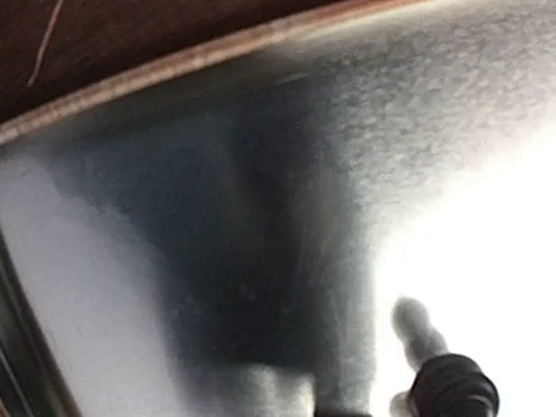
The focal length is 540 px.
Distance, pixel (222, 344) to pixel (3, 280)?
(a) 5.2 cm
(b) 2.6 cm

a

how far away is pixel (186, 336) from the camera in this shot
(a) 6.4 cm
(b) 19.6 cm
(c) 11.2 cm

c

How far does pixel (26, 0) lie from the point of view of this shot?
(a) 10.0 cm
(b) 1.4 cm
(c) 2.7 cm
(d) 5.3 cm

a

